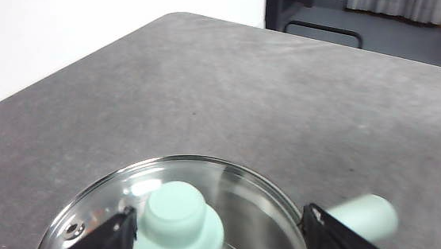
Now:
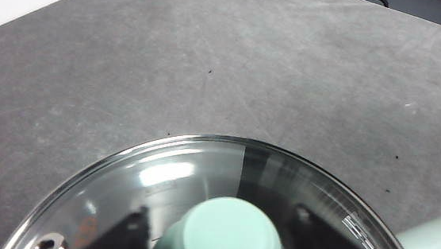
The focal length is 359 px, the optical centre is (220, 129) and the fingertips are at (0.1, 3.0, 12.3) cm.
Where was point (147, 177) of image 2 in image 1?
[137, 189]
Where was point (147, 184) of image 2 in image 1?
[137, 194]
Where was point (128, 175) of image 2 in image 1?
[123, 187]
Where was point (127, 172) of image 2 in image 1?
[122, 185]
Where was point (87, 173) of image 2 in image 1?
[95, 186]
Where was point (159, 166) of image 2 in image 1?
[145, 181]
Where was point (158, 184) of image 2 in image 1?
[145, 194]
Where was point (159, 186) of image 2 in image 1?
[146, 193]
